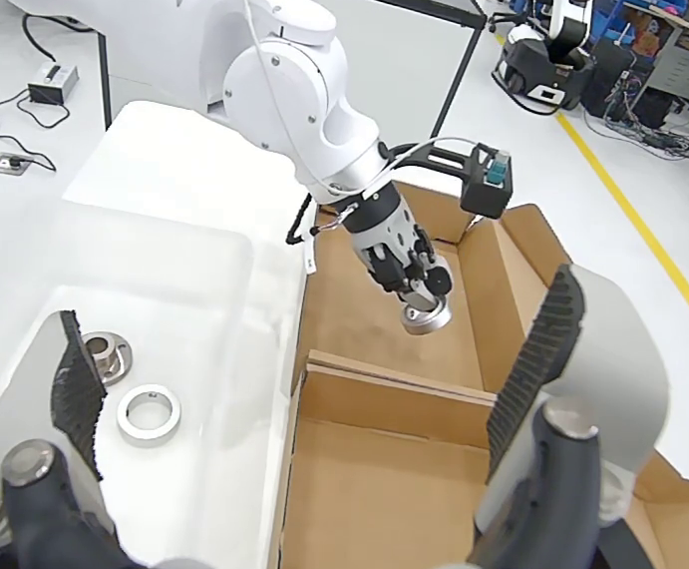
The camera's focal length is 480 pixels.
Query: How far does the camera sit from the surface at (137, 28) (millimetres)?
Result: 329 mm
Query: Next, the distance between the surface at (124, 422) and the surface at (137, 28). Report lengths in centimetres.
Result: 29.4 cm
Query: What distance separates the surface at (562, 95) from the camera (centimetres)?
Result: 339.0 cm
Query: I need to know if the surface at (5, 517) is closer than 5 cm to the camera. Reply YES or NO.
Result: NO
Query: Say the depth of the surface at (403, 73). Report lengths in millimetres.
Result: 986 mm
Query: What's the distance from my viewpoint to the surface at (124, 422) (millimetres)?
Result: 374 mm
